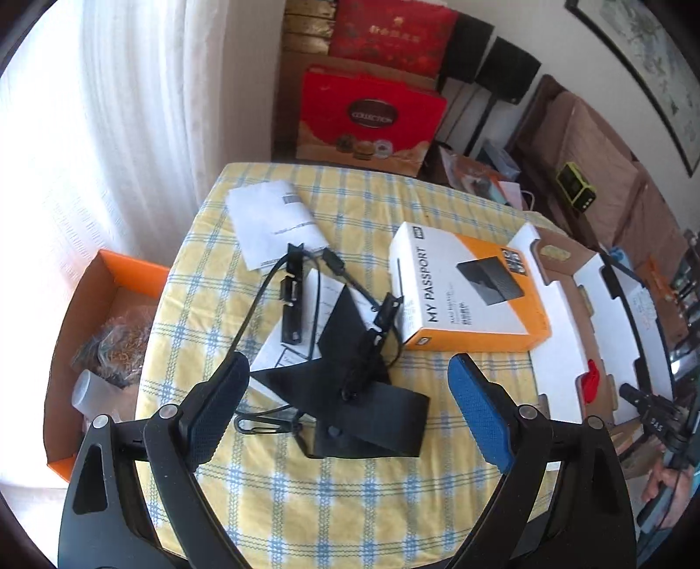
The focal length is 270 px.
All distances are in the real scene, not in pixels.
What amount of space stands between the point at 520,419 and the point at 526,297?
188 mm

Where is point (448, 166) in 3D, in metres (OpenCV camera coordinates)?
(0.273, -0.315, 0.657)

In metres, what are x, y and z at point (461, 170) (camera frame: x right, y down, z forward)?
(0.330, -0.324, 0.691)

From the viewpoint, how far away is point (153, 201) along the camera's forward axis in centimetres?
30.8

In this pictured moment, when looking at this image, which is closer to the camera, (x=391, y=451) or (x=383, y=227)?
(x=391, y=451)

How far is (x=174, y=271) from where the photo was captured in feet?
0.671

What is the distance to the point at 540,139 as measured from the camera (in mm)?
781

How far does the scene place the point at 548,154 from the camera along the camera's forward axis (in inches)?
29.82

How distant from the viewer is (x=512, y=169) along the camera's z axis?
79.9cm

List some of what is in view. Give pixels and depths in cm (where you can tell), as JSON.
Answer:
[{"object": "black pouch", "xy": [346, 394], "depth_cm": 16.3}, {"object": "orange box", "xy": [82, 333]}, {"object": "yellow checked tablecloth", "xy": [306, 504], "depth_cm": 12.8}]

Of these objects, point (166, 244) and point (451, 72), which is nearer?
point (166, 244)

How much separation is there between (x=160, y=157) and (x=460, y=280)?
0.386 meters

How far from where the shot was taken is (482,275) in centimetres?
21.1

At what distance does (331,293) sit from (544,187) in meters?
0.874

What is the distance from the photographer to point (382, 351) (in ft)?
0.648

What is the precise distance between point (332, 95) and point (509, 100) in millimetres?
672

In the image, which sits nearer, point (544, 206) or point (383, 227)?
point (383, 227)

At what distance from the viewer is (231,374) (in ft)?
0.283
